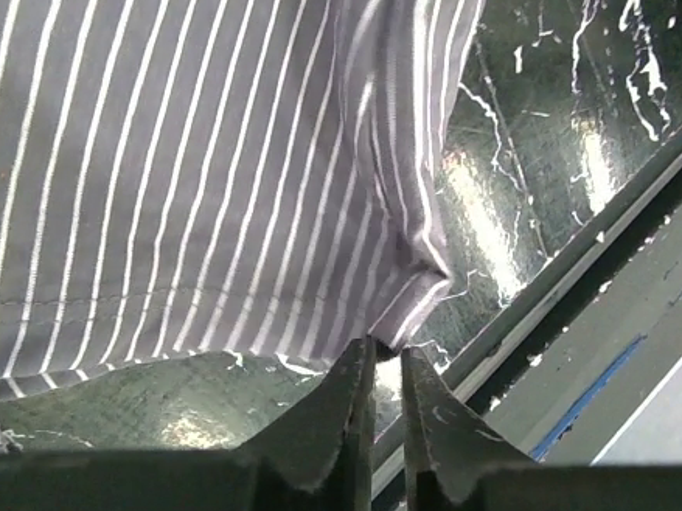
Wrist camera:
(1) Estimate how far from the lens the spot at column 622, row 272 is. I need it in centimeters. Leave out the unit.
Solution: 28.3
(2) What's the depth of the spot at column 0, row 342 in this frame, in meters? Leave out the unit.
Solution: 0.141
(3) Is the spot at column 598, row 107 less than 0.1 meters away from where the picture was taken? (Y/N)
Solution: N
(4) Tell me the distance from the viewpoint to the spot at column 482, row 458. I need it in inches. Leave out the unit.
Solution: 3.0
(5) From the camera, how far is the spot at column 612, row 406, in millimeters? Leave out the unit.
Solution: 330
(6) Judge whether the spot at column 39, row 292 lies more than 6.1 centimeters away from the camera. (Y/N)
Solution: Y
